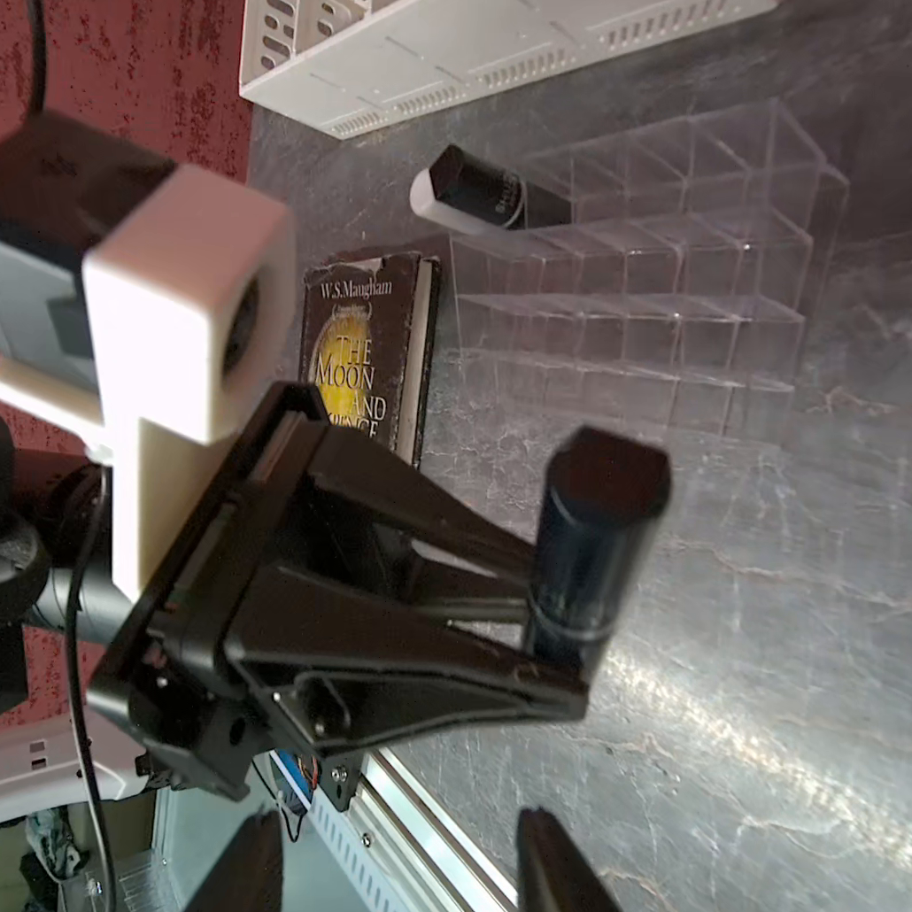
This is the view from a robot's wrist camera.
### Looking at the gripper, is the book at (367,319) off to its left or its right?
Left.

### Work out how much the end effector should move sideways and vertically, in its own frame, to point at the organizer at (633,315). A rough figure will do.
11 cm to the right; 4 cm up.

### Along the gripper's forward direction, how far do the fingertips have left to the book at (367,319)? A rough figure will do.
37 cm.

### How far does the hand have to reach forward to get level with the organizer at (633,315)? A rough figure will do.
23 cm.

